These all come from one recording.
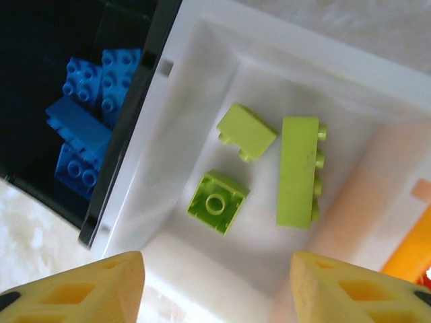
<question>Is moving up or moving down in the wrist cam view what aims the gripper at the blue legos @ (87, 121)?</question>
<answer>Up.</answer>
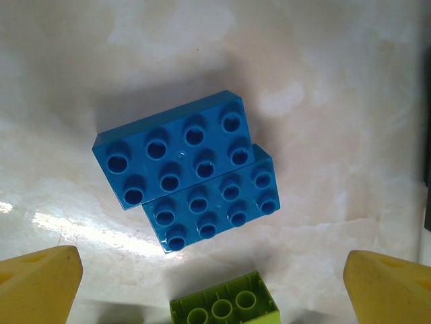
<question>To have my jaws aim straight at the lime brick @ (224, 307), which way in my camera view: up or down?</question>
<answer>Down.</answer>
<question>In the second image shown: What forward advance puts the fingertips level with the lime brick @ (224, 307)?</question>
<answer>Roughly 0.043 meters.</answer>
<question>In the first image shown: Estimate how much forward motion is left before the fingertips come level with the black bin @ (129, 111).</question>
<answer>Roughly 0.056 meters.</answer>
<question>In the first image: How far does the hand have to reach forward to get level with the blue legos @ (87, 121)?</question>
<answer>Roughly 0.112 meters.</answer>
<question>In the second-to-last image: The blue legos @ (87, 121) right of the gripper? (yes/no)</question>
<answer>No.</answer>
